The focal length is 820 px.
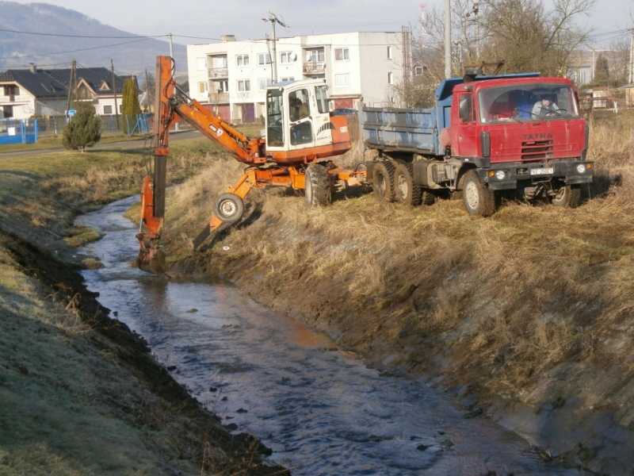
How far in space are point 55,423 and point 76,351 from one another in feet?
9.98

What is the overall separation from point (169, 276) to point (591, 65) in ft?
205

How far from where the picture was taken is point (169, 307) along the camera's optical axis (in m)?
17.0

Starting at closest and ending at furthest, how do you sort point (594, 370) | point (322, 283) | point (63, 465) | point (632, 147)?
1. point (63, 465)
2. point (594, 370)
3. point (322, 283)
4. point (632, 147)

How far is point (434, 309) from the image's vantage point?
41.5ft

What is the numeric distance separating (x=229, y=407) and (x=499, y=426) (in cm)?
362

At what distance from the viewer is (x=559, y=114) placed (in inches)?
602

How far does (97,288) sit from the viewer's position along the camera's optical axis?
60.5 feet

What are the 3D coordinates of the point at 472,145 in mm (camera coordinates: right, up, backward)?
(2928, 1736, -15344)

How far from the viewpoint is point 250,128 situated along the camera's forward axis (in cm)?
6719

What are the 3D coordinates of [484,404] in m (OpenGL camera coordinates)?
(2.07, -2.05, -10.05)

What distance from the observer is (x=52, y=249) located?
2195 cm

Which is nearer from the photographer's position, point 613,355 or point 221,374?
point 613,355

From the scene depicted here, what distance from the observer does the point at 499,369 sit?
34.0ft

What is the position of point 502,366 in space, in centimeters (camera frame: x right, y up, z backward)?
(236, -164, -1040)

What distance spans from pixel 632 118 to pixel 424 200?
12.7 meters

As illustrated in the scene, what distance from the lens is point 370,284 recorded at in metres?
14.6

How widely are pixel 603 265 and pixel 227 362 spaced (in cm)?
592

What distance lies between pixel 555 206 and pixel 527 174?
1.40 metres

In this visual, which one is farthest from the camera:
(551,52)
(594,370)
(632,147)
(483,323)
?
(551,52)

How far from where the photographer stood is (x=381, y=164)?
1988 centimetres

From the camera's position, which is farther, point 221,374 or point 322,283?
point 322,283
